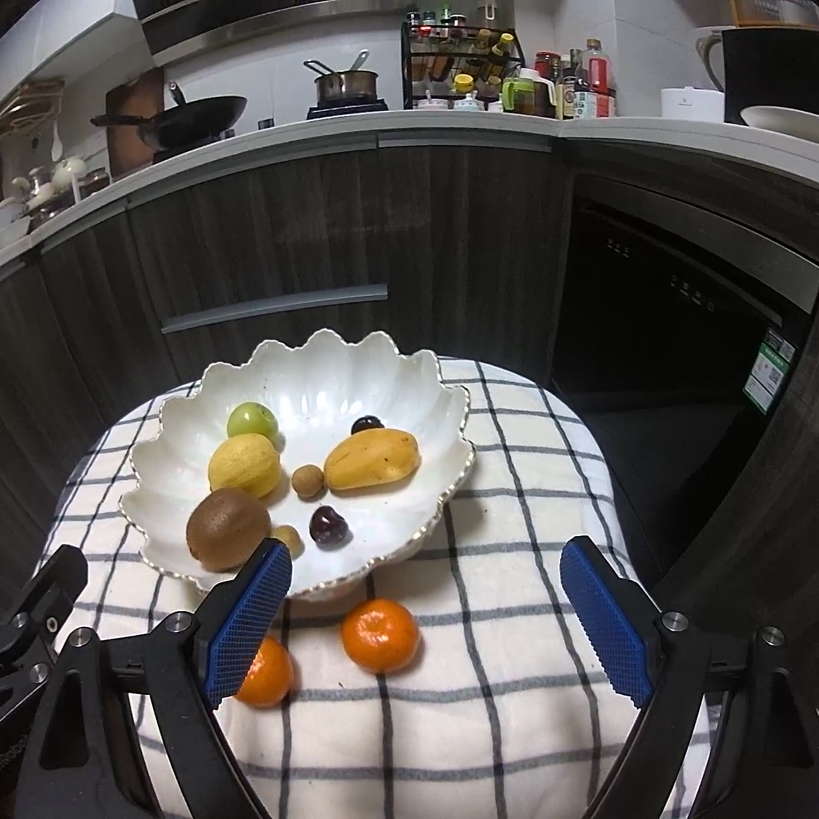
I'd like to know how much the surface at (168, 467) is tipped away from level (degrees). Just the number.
56
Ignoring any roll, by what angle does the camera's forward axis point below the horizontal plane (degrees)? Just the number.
38
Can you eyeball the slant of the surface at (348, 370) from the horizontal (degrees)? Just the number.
55
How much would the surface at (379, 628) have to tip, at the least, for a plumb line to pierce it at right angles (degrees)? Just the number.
3
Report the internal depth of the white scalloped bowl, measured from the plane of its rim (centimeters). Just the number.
6.1
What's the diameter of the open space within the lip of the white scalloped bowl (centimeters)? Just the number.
26.8
